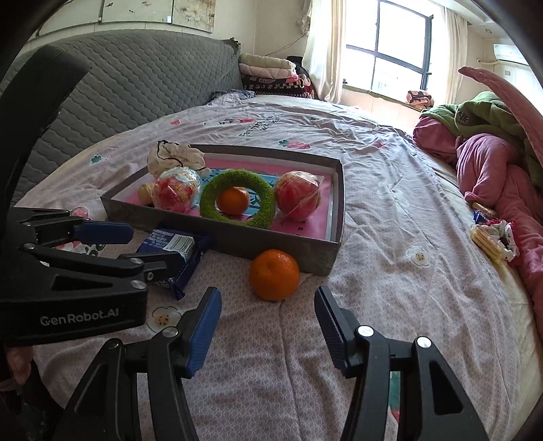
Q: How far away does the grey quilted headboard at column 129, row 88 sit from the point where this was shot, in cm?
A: roughly 58.1 cm
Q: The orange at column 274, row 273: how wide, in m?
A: roughly 0.038 m
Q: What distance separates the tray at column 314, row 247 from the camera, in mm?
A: roughly 161 mm
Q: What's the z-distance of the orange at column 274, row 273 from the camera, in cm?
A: roughly 14.8 cm
